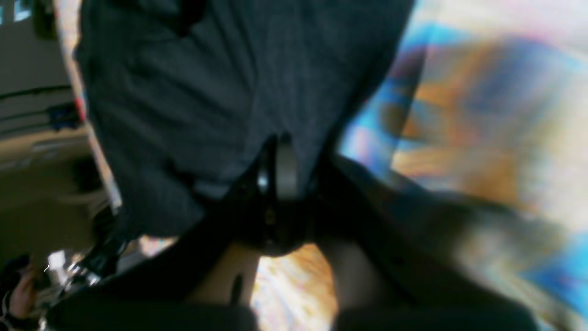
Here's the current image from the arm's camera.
Find the distance between point (281, 296) and the camera.
1: 36 cm 2: 17 cm
2
